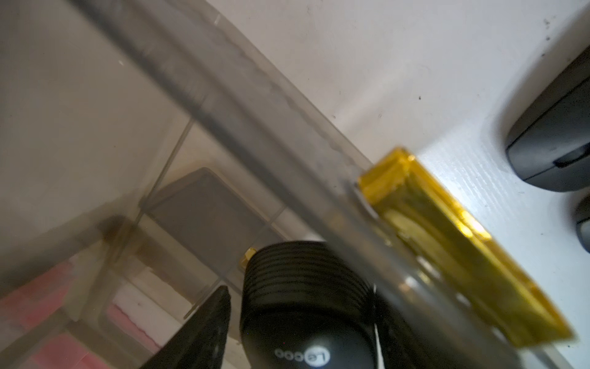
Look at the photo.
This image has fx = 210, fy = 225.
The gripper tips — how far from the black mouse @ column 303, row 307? ~3 cm
